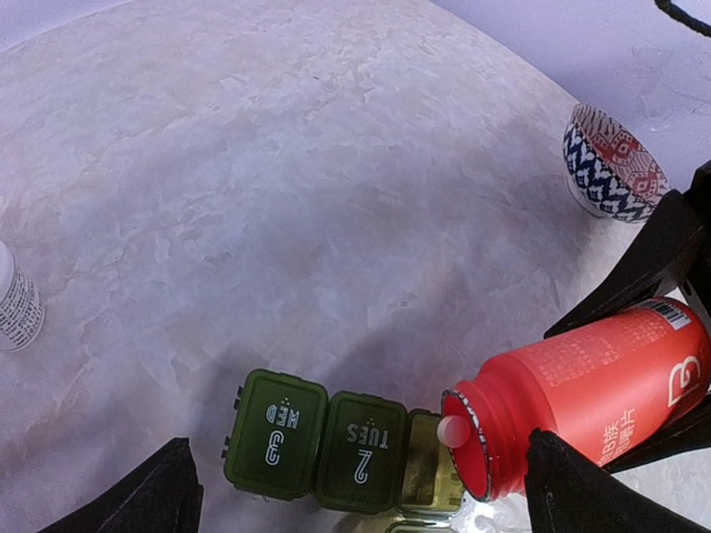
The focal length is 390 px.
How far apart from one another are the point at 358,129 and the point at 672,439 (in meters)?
0.243

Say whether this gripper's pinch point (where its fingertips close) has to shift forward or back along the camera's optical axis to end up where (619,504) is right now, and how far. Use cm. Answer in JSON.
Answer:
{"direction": "back", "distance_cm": 4.1}

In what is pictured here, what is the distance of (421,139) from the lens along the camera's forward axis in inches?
10.46

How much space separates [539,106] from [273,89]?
28.8 centimetres

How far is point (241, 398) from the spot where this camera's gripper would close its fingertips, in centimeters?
4.8

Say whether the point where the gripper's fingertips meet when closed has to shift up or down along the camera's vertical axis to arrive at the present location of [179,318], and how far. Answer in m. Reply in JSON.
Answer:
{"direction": "up", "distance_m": 0.029}

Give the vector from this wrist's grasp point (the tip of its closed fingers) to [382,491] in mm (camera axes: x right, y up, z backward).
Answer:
(7, -24, -23)

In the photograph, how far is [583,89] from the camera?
0.483 m

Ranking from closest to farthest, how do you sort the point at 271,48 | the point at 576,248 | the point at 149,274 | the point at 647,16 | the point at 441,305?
the point at 149,274
the point at 441,305
the point at 576,248
the point at 271,48
the point at 647,16

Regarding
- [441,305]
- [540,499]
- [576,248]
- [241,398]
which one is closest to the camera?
[540,499]

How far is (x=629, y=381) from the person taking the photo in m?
0.097

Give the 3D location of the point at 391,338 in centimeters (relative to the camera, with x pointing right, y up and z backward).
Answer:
(1.6, -3.2, -17.7)

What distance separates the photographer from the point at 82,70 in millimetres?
217

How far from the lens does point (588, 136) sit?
30.0cm

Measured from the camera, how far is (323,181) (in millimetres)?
218

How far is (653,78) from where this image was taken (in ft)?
1.313

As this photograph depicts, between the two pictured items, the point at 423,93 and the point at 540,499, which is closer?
the point at 540,499

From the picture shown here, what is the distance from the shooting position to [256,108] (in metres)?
0.236

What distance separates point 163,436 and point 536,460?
12.7cm

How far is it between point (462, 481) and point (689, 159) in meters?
0.600

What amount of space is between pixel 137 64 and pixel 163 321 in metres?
0.209

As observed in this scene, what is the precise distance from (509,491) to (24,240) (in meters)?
0.230

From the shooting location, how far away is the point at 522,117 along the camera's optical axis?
34.1cm

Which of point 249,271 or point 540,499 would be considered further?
point 249,271

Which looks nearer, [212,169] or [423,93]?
[212,169]

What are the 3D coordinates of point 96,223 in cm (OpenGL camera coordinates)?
(-12.8, 2.1, -16.3)

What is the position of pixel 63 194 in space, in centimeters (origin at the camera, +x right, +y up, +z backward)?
(-15.5, 3.8, -16.5)
